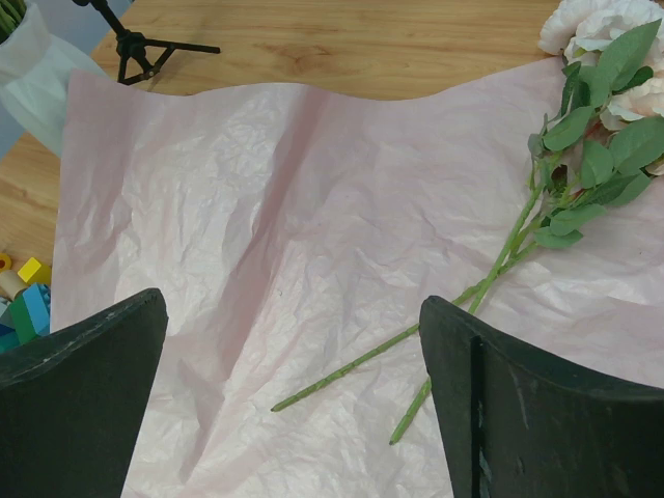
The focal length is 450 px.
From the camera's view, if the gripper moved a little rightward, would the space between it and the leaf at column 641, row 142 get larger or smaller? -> smaller
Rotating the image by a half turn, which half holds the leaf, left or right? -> left
